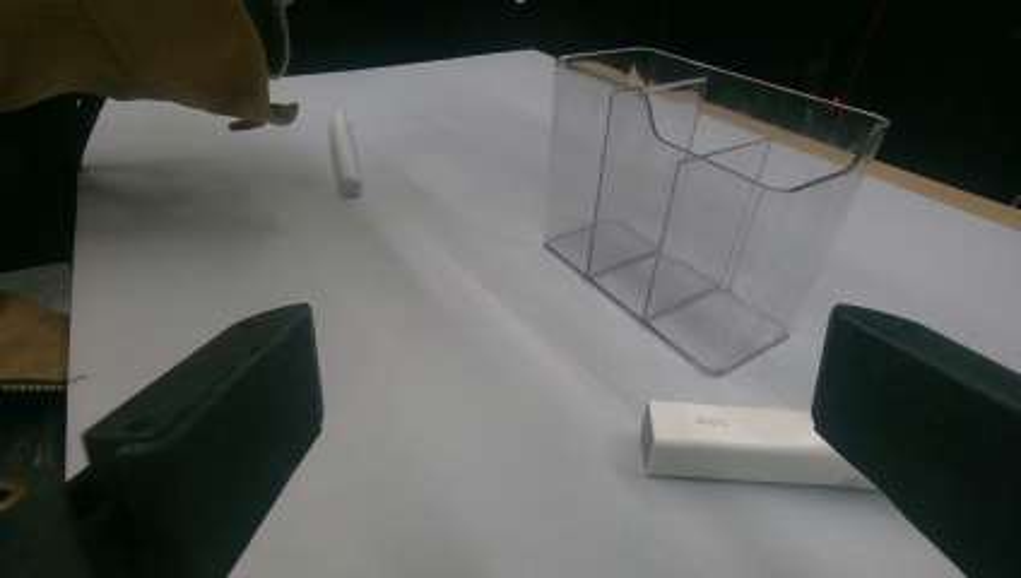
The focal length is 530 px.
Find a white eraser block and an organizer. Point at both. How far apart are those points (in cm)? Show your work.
White eraser block: at (718, 441), depth: about 16.9 cm
Organizer: at (706, 162), depth: about 18.6 cm
Gap across the image: about 9.5 cm
Depth gap = 18.6 - 16.9 = 1.7 cm
Straight-line distance = sqrt(gap across the image^2 + depth gap^2) = sqrt(9.5^2 + 1.7^2) = 9.7 cm
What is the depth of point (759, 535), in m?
0.164
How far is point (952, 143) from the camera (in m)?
1.558
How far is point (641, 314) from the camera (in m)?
0.245
